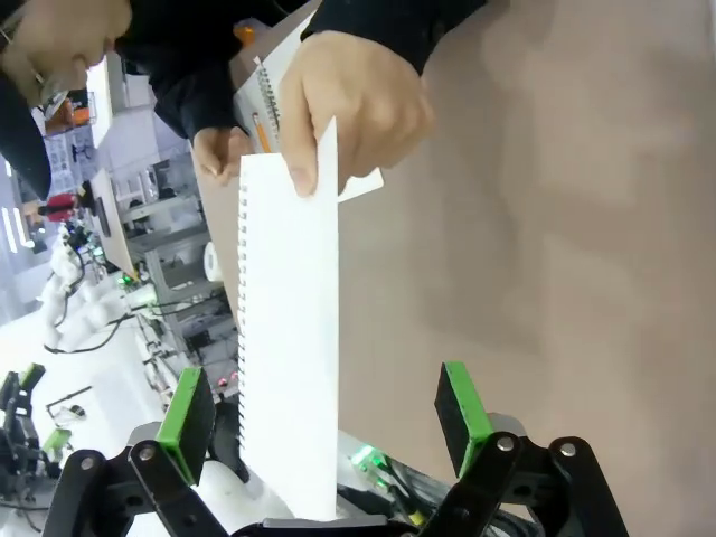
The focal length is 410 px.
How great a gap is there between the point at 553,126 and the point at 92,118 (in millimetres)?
2051

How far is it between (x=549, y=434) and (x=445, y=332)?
14.3 cm

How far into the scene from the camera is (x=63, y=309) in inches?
67.25

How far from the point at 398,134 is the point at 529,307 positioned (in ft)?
0.618

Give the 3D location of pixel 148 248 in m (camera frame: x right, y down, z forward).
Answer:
(-1.121, -0.155, 1.956)

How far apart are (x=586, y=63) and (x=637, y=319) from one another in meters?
0.179

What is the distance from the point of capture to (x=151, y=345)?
2270mm

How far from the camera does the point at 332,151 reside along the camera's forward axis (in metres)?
0.177

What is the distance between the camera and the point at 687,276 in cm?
20.4

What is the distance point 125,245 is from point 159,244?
0.281 m

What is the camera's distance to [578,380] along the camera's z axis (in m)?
0.291

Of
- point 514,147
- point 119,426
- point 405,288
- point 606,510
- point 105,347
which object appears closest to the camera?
point 606,510

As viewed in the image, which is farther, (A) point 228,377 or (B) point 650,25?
(A) point 228,377

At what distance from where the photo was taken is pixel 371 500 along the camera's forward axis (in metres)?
0.897

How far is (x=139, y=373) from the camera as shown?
6.931 ft

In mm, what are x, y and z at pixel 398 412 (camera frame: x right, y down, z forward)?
(50, 169, 492)

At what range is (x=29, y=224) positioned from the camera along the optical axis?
3.668 meters

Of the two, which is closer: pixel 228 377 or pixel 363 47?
pixel 363 47

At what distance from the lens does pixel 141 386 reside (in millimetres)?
2076

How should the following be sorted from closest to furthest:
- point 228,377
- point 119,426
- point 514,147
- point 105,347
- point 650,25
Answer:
point 650,25 → point 514,147 → point 119,426 → point 105,347 → point 228,377

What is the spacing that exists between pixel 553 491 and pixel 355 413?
0.513 m

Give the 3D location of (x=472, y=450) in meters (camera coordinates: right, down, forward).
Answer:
(0.031, 0.047, 0.100)

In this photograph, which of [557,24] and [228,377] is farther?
[228,377]
